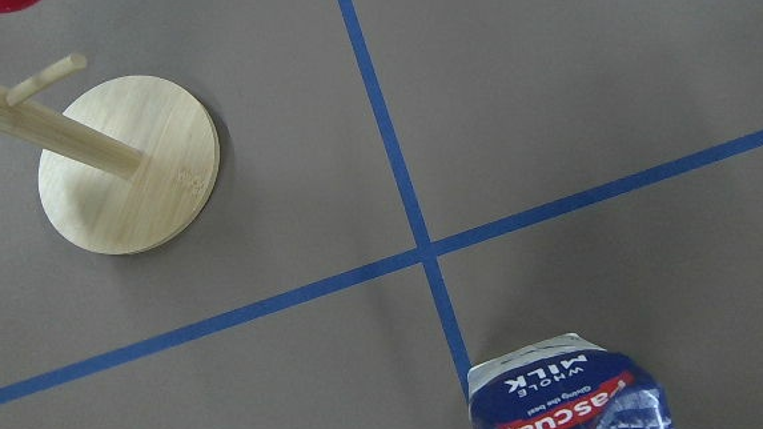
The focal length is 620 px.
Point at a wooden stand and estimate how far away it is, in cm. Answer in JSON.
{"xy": [128, 167], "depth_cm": 43.1}
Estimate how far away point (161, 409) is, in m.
0.408
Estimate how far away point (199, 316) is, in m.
0.422
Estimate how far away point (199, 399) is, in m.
0.408
